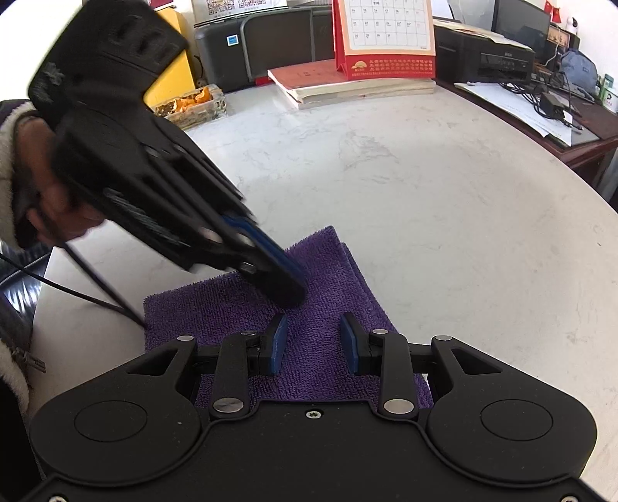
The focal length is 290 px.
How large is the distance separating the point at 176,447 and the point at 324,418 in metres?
0.03

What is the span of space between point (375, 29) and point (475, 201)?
0.35 m

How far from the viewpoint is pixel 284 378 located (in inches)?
5.58

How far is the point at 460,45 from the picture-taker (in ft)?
1.59

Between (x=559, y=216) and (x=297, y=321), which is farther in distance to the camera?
(x=559, y=216)

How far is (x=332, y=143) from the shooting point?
0.33m

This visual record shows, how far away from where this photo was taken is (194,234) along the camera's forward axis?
0.354 feet

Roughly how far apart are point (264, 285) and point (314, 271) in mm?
46

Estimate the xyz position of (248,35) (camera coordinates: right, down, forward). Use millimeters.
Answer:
(-129, -435, 438)

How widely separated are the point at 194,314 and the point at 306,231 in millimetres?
112

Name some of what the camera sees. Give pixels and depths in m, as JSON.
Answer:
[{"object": "red desk calendar", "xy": [386, 34], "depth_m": 0.370}, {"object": "purple towel", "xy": [320, 293], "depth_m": 0.175}, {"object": "white marble table", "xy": [425, 192], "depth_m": 0.256}]

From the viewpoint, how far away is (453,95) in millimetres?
446

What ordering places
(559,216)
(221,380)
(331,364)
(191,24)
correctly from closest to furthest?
(221,380)
(331,364)
(559,216)
(191,24)

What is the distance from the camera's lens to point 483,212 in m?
0.23

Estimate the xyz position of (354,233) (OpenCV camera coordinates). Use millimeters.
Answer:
(32, -18, 229)

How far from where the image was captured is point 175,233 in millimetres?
103

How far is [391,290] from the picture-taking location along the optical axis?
192mm

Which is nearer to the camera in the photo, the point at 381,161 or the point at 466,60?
the point at 381,161
